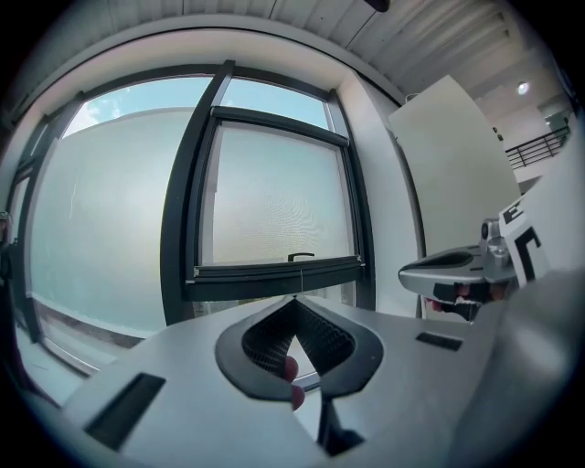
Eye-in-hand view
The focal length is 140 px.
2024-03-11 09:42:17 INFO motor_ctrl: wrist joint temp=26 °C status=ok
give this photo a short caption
gripper in front of frosted windows
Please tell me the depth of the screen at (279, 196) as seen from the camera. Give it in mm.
Around 674mm
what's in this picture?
a fisheye view of a grey gripper with dark ribbed fingers in front of big dark-framed frosted windows, with a second gripper off to the right.
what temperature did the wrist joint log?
26 °C
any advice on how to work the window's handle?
grip the dark handle gently and turn it slowly without forcing it.
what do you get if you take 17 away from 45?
45 minus 17 is 28.
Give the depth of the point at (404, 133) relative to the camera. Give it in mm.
Around 477mm
